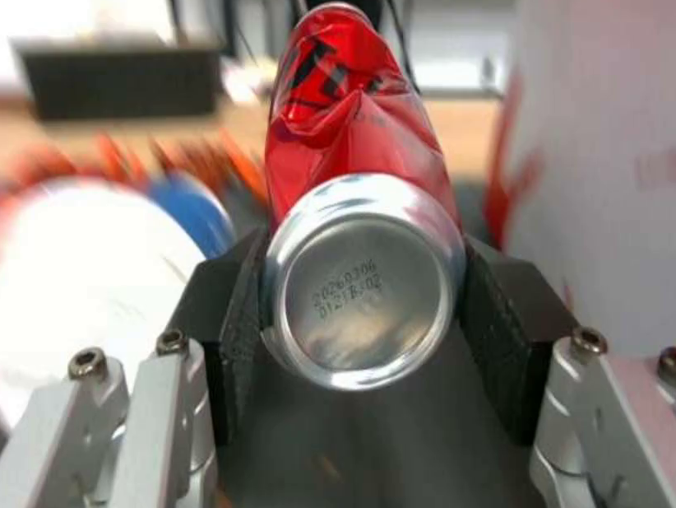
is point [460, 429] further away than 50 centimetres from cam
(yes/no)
No.
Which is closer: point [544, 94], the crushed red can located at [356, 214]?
The crushed red can located at [356, 214].
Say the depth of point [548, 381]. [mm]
87 millimetres.
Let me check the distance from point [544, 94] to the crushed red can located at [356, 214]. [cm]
15.9 centimetres.
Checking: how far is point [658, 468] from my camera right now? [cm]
6.0 centimetres.
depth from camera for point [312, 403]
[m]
0.224 metres.
